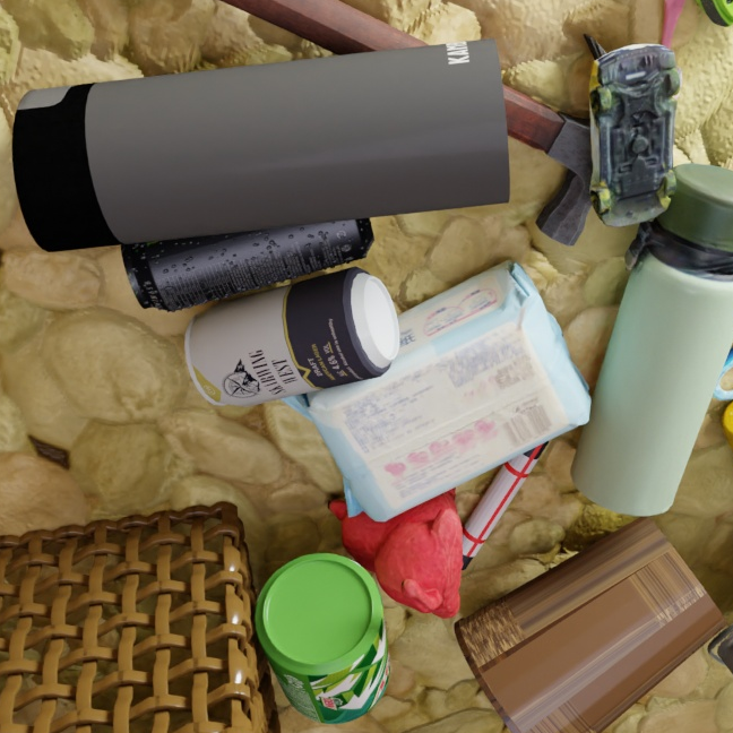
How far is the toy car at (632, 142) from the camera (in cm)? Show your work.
Endpoints: (632, 45), (637, 224)
Physical span ~ 10.2 cm
Apparent span = sqrt((637 - 632)**2 + (224 - 45)**2) = 179 px
Focal length ~ 1040 px
Distance from the camera = focal length * physical span / apparent span = 1040 * 10.2 / 179 = 59.3 cm
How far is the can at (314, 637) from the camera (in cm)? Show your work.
Endpoints: (323, 552), (323, 723)
Physical span ~ 11.9 cm
Apparent span = 723 - 552 = 171 px
Distance from the camera = focal length * physical span / apparent span = 1040 * 11.9 / 171 = 72.4 cm
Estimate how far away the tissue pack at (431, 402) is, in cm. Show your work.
Endpoints: (329, 453), (564, 338)
Physical span ~ 16.9 cm
Apparent span = sqrt((564 - 329)**2 + (453 - 338)**2) = 262 px
Distance from the camera = focal length * physical span / apparent span = 1040 * 16.9 / 262 = 67.1 cm
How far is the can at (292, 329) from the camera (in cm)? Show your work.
Endpoints: (186, 367), (397, 314)
Physical span ~ 12.8 cm
Apparent span = sqrt((397 - 186)**2 + (367 - 314)**2) = 218 px
Distance from the camera = focal length * physical span / apparent span = 1040 * 12.8 / 218 = 61.1 cm
